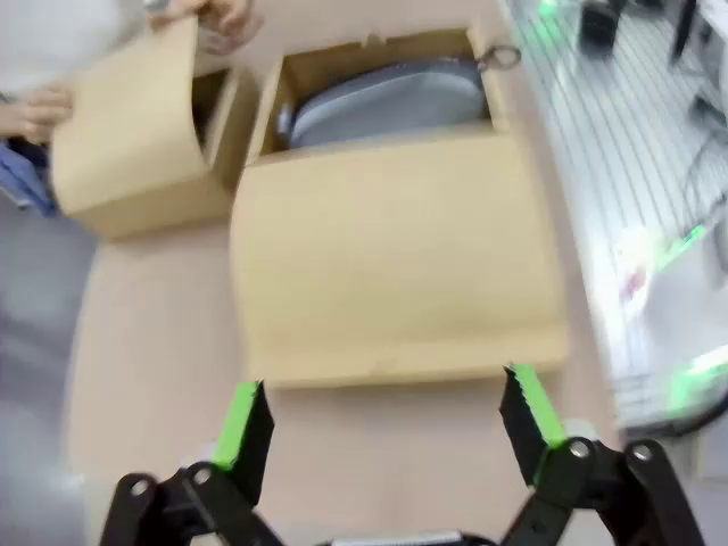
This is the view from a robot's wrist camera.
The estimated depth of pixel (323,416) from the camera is 34.4 centimetres.
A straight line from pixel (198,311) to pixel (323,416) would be 18.1 centimetres long.
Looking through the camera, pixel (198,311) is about 41.7 centimetres away.
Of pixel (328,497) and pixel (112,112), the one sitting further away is pixel (112,112).
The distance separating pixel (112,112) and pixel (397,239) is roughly 34.1 centimetres.
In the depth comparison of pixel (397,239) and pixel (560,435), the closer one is pixel (560,435).
